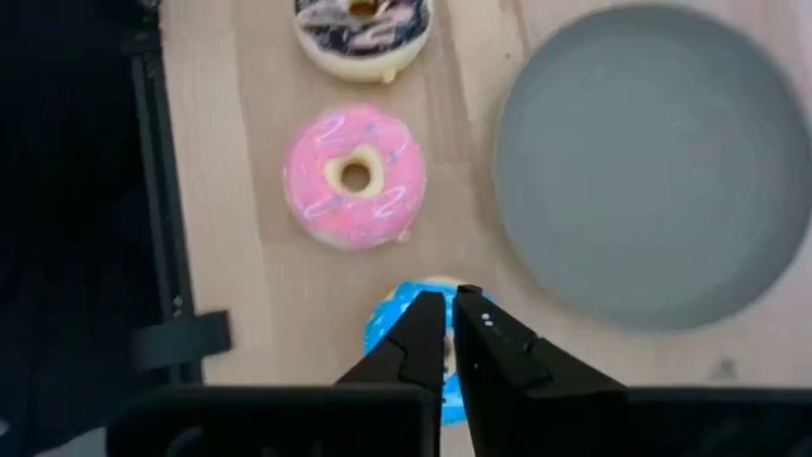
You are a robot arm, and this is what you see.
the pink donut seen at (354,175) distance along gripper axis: 5.8 inches
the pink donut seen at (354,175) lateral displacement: 1.7 inches left
